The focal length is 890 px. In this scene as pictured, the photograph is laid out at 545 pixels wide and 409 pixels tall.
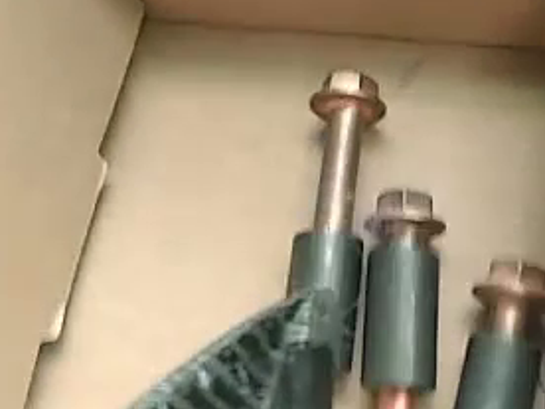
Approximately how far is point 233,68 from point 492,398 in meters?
0.119

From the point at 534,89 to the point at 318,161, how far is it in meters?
0.063

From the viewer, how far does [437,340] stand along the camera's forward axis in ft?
0.693

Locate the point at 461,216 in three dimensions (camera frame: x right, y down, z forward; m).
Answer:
(0.049, 0.003, 0.229)

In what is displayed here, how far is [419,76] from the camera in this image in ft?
0.809

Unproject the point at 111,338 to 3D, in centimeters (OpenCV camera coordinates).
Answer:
(-4.0, 3.3, 23.6)

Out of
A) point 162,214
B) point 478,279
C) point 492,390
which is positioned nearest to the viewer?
point 492,390

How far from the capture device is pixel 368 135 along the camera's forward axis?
243 millimetres

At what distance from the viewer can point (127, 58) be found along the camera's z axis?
0.255 m

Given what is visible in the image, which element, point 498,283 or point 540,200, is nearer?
point 498,283

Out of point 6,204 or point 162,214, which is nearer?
point 6,204

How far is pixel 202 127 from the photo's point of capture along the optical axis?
253mm

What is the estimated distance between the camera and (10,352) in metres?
0.226

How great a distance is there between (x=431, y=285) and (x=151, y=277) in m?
0.074

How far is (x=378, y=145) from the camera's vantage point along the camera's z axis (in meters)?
0.241

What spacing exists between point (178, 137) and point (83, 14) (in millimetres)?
41

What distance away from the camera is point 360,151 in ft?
0.759

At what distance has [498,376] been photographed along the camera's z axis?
0.199 meters

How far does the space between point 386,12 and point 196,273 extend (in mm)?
86

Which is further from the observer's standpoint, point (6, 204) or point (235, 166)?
point (235, 166)

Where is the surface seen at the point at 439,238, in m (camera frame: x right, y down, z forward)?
(0.043, 0.009, 0.228)

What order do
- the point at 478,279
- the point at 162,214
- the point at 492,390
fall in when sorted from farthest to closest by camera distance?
the point at 162,214, the point at 478,279, the point at 492,390

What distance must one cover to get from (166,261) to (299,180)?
40 millimetres
